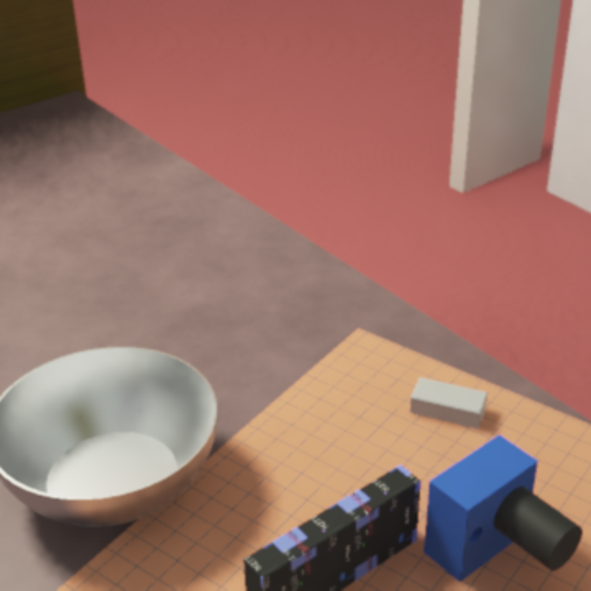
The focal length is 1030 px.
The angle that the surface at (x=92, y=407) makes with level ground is 51°.
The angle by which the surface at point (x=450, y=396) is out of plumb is 89°.
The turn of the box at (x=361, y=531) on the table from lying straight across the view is 38°.
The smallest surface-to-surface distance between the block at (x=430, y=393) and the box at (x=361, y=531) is 0.12 m.
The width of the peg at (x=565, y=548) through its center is 0.04 m.
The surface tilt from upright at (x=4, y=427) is 16°.
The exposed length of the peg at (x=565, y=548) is 0.05 m.
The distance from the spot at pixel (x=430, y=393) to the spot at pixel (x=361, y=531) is 0.19 m.
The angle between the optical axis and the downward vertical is 55°.
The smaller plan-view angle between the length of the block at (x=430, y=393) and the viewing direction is 68°.
